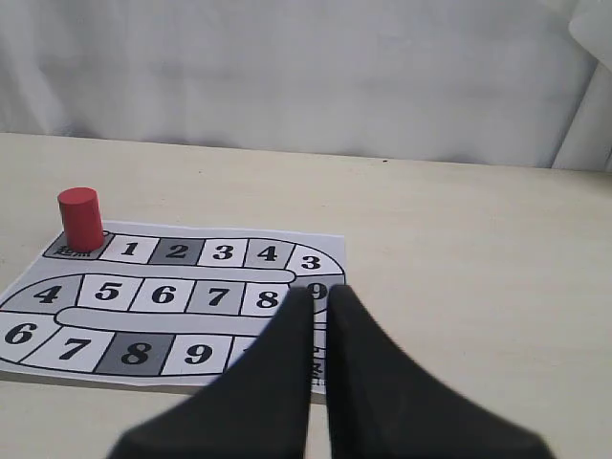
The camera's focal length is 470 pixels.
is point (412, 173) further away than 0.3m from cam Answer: Yes.
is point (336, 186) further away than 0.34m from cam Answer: Yes.
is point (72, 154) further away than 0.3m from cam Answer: Yes.
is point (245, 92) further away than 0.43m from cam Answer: Yes.
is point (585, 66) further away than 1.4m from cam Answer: No.
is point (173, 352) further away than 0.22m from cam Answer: Yes.
